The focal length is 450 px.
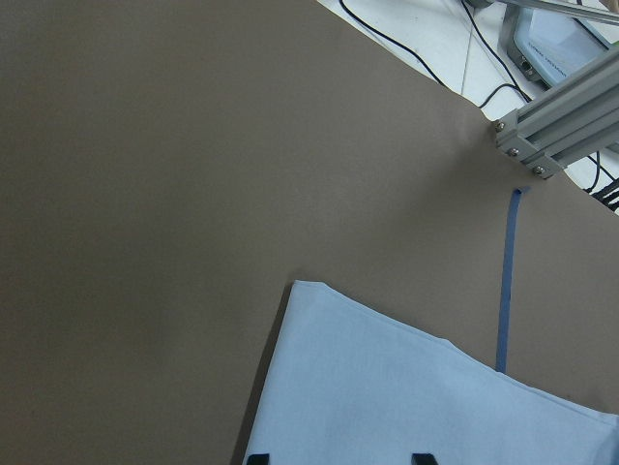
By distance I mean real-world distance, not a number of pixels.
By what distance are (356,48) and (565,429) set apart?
335mm

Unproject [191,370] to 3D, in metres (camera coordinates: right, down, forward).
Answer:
(-0.060, 0.068, 0.228)

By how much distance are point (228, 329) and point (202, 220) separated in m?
0.06

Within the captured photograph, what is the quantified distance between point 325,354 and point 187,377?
81mm

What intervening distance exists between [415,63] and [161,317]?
1.589 ft

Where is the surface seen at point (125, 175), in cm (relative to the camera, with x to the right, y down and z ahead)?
(-10.1, -3.2, 24.5)

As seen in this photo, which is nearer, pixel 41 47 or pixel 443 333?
pixel 41 47

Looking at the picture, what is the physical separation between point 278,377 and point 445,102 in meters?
0.28

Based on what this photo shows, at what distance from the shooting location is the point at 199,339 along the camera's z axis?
23.4 cm

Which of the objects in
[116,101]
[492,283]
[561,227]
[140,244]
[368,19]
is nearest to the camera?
[140,244]

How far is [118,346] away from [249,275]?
77 millimetres

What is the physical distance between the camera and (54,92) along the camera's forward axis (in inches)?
9.54

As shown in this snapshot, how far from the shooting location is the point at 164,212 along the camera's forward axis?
248 millimetres

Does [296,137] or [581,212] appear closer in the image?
[296,137]

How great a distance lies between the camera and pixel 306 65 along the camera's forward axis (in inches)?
13.21

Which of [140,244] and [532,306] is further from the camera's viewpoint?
[532,306]

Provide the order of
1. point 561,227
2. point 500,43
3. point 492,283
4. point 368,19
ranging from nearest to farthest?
1. point 492,283
2. point 561,227
3. point 368,19
4. point 500,43

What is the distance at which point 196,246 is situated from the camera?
0.25 metres

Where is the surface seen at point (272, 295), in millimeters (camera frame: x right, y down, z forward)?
(-22, 35, 262)

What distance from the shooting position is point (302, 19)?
35.0cm

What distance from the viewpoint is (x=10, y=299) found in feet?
0.66

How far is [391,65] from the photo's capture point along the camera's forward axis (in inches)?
15.03

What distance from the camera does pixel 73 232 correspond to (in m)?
0.22
